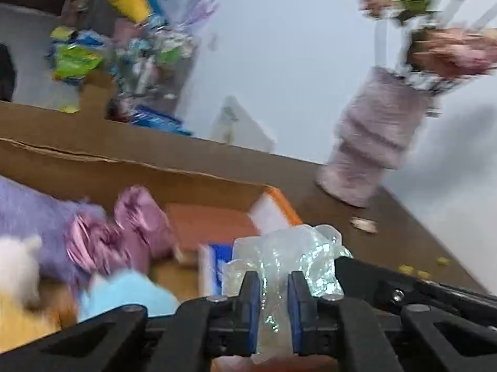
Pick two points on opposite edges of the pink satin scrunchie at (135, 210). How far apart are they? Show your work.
Physical span ≈ 7.0 cm
Edges: (122, 192), (166, 254)
Span in the image = √((166 - 122)² + (254 - 192)²) = 76 px
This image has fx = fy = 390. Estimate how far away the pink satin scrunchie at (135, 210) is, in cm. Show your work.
Depth = focal length · physical span / span in the image = 390 · 7.0 / 76 = 35.9 cm
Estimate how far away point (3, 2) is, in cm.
320.7
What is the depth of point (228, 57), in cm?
167.2
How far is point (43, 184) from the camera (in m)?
0.32
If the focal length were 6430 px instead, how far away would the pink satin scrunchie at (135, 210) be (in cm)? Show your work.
Depth = focal length · physical span / span in the image = 6430 · 7.0 / 76 = 592.2 cm
